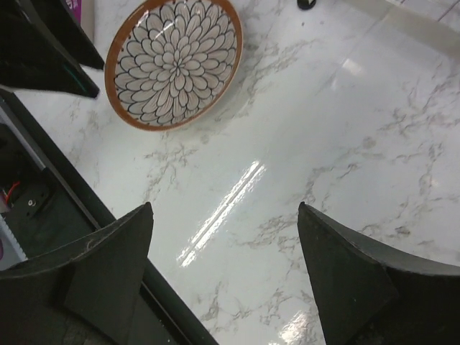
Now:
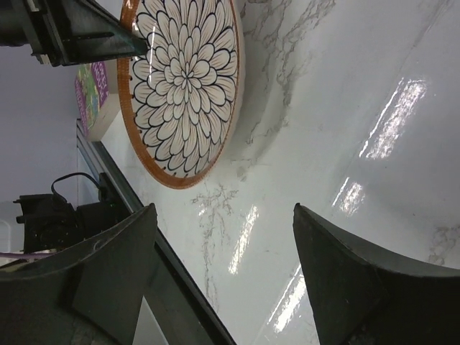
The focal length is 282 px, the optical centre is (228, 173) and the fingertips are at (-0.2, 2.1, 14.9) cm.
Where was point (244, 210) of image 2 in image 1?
[198, 163]
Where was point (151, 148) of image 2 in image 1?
[124, 103]
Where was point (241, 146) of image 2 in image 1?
[210, 121]
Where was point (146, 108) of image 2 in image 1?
[127, 75]
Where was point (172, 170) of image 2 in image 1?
[145, 121]
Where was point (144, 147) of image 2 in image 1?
[118, 101]
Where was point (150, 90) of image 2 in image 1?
[135, 65]
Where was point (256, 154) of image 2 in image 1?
[220, 128]
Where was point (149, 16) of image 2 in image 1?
[159, 18]
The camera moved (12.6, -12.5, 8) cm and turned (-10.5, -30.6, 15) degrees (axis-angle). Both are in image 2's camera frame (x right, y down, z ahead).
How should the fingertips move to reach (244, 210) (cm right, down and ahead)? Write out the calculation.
Same point in image 1: (198, 163)
Lens distortion: small
Without the rotation = (198, 163) rotated by (10.5, 30.6, -15) degrees = (347, 94)
Disparity in y = 94 - 210 = -116 px
Pixels from centre = 94 - 173 = -79 px
Depth = (focal length * move down - pixels from centre * move ahead) / disparity = (282 * (-12.5) - (-79) * 8) / (-116) = (-3525 - (-632)) / (-116) = -2893 / (-116) = 24.9 cm
Right of the camera = (x - centre x) * depth / focal length = (244 - 228) * 24.9 / 282 = 1.4 cm
Down from the camera = (y - centre y) * depth / focal length = (210 - 173) * 24.9 / 282 = 3.3 cm
From the fingertips = (right, down, depth) - fingertips = (1.4, 3.3, 24.9) - (-0.2, 2.1, 14.9) = (1.6, 1.2, 10.0) cm
If I closed now, would that point be between the fingertips? no
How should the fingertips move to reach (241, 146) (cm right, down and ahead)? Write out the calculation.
Same point in image 1: (210, 121)
Lens distortion: small
Without the rotation = (210, 121) rotated by (10.5, 30.6, -15) degrees = (349, 41)
Disparity in x = 349 - 241 = 108 px
Pixels from centre = 349 - 228 = 121 px
Depth = (focal length * move right - pixels from centre * move ahead) / disparity = (282 * 12.6 - 121 * 8) / 108 = (3553.2 - 968) / 108 = 2585.2 / 108 = 23.9 cm
Right of the camera = (x - centre x) * depth / focal length = (241 - 228) * 23.9 / 282 = 1.1 cm
Down from the camera = (y - centre y) * depth / focal length = (146 - 173) * 23.9 / 282 = -2.3 cm
From the fingertips = (right, down, depth) - fingertips = (1.1, -2.3, 23.9) - (-0.2, 2.1, 14.9) = (1.3, -4.4, 9.0) cm
If I closed now, would that point be between the fingertips? no
